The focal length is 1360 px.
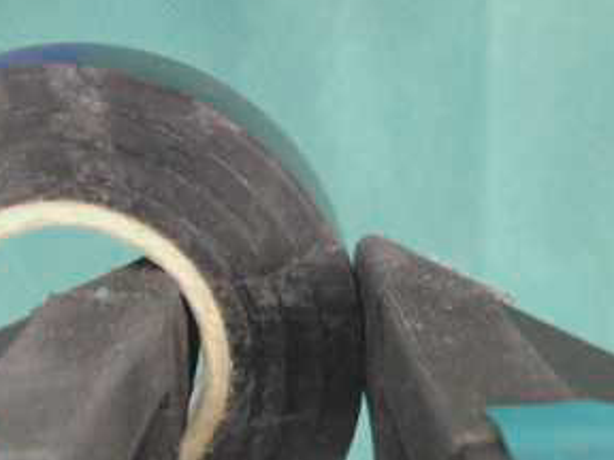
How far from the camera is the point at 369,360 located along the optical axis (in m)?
0.139

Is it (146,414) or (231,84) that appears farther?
(231,84)

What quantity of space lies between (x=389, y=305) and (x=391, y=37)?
0.496 feet

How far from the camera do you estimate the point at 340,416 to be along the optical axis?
5.69 inches

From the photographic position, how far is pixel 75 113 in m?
0.131

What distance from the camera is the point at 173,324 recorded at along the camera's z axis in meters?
0.128

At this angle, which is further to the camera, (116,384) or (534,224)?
(534,224)

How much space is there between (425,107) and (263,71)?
0.108 feet

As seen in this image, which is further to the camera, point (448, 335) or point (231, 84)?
point (231, 84)

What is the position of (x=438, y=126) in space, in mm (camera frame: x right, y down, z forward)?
(26, -21, 271)

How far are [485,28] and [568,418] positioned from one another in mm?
187

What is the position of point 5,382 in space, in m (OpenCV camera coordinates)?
(-0.022, 0.011, 0.098)

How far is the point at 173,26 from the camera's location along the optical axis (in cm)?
26.3

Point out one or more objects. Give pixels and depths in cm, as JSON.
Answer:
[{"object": "black tape roll", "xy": [58, 258], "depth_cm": 27.1}]

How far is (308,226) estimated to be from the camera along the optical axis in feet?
0.451

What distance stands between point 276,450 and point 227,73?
0.134 metres

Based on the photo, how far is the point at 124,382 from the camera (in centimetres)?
10.4

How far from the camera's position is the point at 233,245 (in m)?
0.137
